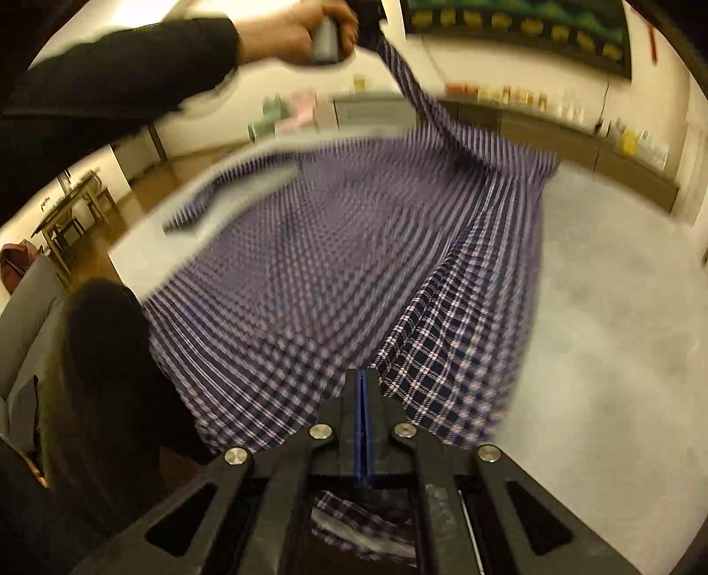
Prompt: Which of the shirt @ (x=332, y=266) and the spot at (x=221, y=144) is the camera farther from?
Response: The spot at (x=221, y=144).

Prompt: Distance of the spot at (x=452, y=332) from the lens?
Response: 19.0 centimetres.

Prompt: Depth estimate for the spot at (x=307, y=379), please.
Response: 18.3 centimetres.

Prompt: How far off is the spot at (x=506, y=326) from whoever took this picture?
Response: 18.5 centimetres.

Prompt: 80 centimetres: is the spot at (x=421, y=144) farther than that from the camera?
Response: No.

